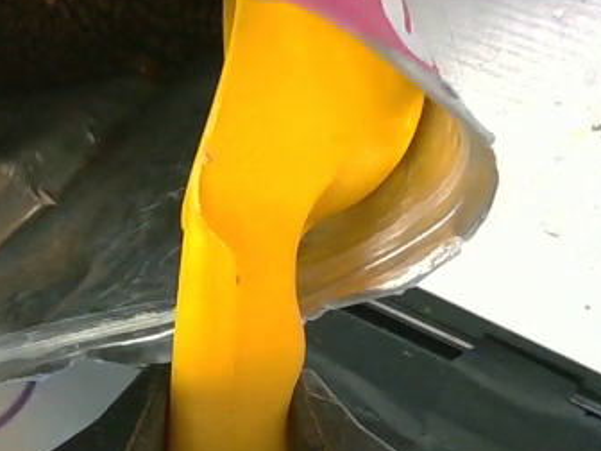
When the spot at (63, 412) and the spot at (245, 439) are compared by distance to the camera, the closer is the spot at (245, 439).
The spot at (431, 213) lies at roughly 15.5 centimeters from the camera.
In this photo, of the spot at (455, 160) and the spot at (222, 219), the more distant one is the spot at (455, 160).
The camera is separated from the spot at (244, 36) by 13.5 centimeters.
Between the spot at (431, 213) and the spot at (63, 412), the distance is 52.5 centimeters.
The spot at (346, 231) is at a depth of 16.0 centimeters.
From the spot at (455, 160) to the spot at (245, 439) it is 7.5 centimeters.
